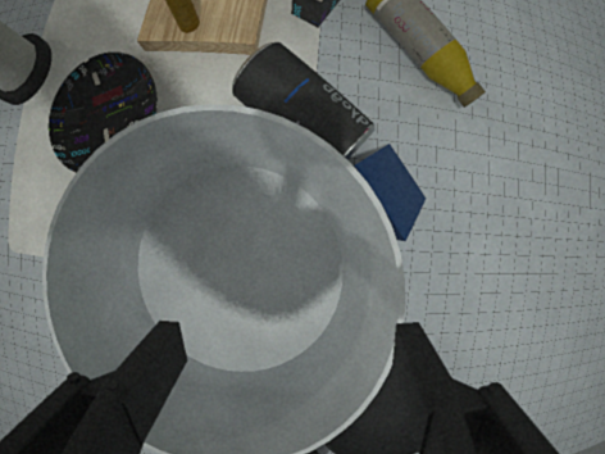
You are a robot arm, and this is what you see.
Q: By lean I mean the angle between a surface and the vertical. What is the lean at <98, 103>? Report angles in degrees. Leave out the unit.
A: 88
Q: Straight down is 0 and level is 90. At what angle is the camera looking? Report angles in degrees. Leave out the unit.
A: 3
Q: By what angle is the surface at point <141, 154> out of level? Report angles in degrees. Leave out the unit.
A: 88
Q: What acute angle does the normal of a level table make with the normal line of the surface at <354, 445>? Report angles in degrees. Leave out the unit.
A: 52
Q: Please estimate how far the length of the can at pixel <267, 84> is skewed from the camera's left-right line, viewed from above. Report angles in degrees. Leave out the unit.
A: 42
